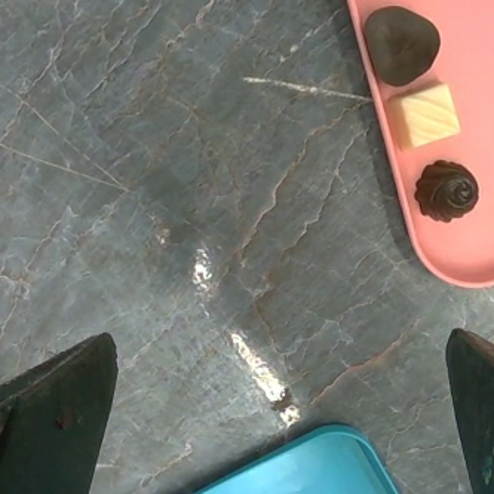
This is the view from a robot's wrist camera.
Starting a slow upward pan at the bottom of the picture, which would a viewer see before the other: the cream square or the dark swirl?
The dark swirl
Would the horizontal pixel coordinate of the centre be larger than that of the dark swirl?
No
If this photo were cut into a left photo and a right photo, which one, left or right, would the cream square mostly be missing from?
Left
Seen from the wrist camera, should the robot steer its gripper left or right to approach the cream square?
Right
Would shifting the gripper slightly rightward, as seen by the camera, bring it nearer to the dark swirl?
Yes
